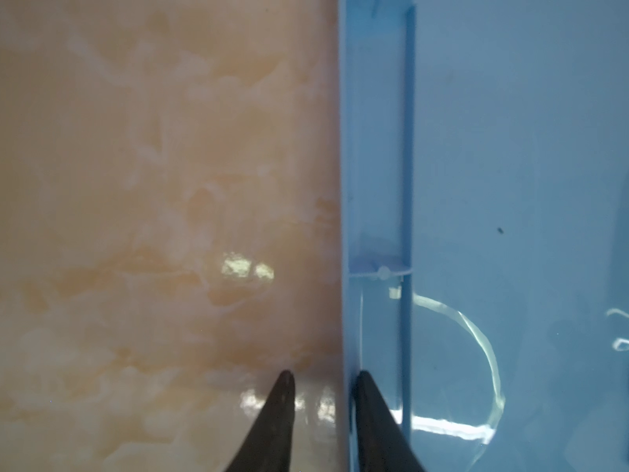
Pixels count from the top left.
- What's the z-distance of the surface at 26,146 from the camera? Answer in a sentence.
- From the lens, the surface at 26,146 is about 88 mm away.
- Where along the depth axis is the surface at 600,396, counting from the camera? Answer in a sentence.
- The z-distance from the camera to the surface at 600,396 is 93 mm.
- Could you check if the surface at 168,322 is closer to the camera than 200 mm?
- Yep
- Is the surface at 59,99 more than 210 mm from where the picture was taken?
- Nope
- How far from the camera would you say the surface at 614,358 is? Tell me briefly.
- The surface at 614,358 sits 91 mm from the camera.
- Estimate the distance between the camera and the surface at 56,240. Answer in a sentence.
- The range from the camera to the surface at 56,240 is 92 mm.
